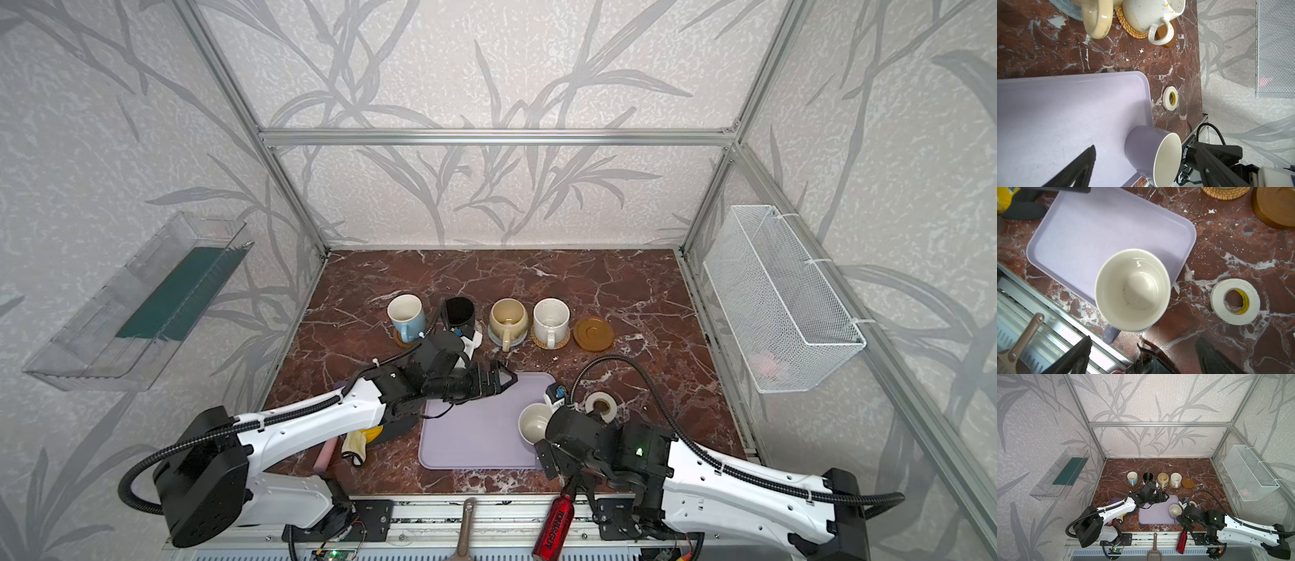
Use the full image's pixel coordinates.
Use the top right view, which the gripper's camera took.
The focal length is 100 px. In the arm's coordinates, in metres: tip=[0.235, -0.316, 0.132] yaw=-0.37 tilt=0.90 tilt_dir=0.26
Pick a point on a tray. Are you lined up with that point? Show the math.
Tray: at (1061, 105)
Where the gripper would land if it went straight down: (1094, 126)
Error right in the picture ≈ -0.043 m
Error up in the picture ≈ 0.037 m
Picture right, in the arm's axes = (cos(yaw), sin(yaw)) = (cos(-0.37), sin(-0.37)) = (0.932, -0.362)
Picture up, in the arm's axes = (-sin(yaw), cos(yaw)) = (0.362, 0.932)
Move = error right · picture right + error up · picture up = -0.043 · (0.932, -0.362) + 0.037 · (0.362, 0.932) = (-0.027, 0.050) m
Goal = tip + move = (0.235, -0.316) + (-0.027, 0.050) = (0.208, -0.266) m
Distance to move = √((-0.027)² + 0.050²) = 0.057 m
Lined up (within 0.02 m)? 0.057 ≥ 0.02, so no
